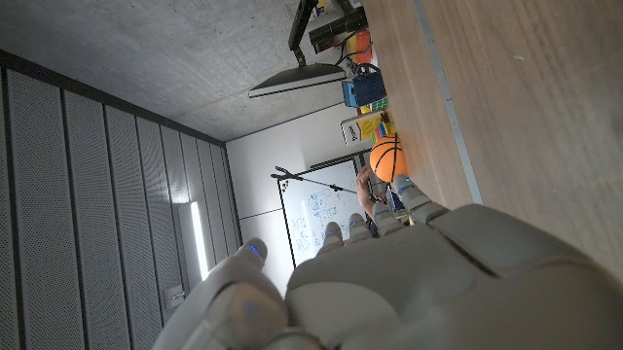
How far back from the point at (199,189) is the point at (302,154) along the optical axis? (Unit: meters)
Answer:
0.37
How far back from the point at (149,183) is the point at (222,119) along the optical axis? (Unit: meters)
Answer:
0.53
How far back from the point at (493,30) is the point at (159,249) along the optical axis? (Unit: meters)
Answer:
1.34
